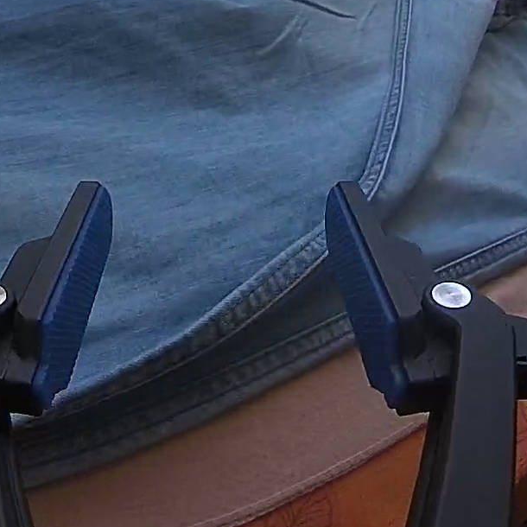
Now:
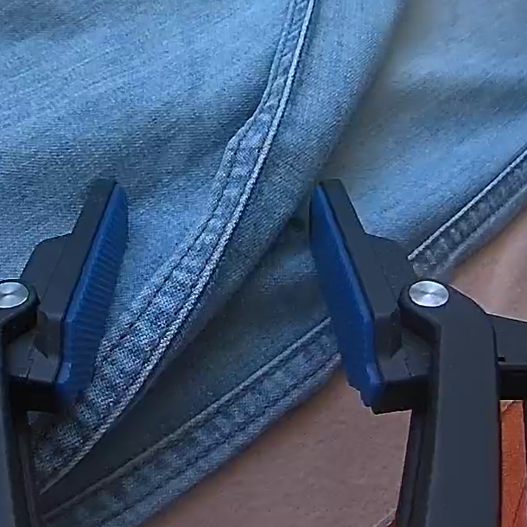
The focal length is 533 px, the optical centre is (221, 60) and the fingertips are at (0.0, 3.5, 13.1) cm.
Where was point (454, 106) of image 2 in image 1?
[463, 200]
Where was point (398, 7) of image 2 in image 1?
[441, 136]
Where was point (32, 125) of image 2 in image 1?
[214, 155]
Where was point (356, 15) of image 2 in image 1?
[419, 138]
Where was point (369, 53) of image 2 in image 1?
[416, 159]
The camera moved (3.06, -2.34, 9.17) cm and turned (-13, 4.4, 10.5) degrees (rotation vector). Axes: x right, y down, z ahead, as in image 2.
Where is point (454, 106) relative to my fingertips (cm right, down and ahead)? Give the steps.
Match in image 1: (463, 200)
Lens distortion: too large to triangulate
Depth by eye ≈ 16.5 cm
Right of the camera ≈ 7.8 cm
Down from the camera ≈ 1.5 cm
Offset = (right, down, depth) − fingertips = (7.8, 1.5, 16.5) − (0.0, 3.5, 13.1) = (7.8, -2.0, 3.4) cm
Between the fingers? no
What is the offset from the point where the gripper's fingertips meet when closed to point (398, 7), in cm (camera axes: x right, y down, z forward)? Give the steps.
Match in image 1: (441, 136)
Lens distortion: too large to triangulate
Depth by eye ≈ 17.5 cm
Right of the camera ≈ 6.1 cm
Down from the camera ≈ -1.8 cm
Offset = (right, down, depth) − fingertips = (6.1, -1.8, 17.5) − (0.0, 3.5, 13.1) = (6.1, -5.3, 4.4) cm
Between the fingers? no
